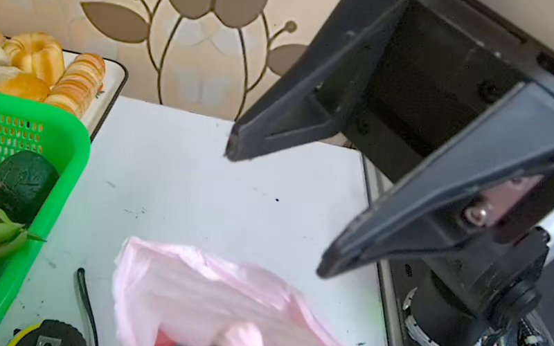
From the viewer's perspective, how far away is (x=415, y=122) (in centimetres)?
18.9

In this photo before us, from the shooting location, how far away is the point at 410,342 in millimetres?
480

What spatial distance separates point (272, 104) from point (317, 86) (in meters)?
0.020

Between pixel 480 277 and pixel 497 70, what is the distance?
0.897 feet

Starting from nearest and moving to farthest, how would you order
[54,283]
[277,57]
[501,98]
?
[501,98] → [54,283] → [277,57]

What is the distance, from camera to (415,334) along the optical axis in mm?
480

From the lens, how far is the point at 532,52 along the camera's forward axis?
16.1 centimetres

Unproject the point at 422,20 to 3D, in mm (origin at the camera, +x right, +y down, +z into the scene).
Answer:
(49, -50, 166)

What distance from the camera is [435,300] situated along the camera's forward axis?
1.505 feet

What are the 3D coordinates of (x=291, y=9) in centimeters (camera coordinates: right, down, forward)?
(1.7, -21.6, 63.8)

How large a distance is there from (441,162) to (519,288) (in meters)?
0.302

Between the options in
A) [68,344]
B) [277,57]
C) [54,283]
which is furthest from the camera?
[277,57]

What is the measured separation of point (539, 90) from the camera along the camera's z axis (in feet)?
0.492

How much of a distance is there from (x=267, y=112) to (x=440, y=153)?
0.050m

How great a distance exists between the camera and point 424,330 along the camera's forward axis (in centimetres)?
47.6

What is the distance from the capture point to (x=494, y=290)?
396 millimetres

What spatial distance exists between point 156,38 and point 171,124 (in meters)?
0.141

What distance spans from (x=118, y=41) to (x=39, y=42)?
0.118 m

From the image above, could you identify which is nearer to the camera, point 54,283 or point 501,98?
point 501,98

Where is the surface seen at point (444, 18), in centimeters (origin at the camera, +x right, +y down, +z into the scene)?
(5.5, -4.9, 16.1)

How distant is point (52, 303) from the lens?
16.49 inches

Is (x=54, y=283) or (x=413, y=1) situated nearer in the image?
(x=413, y=1)
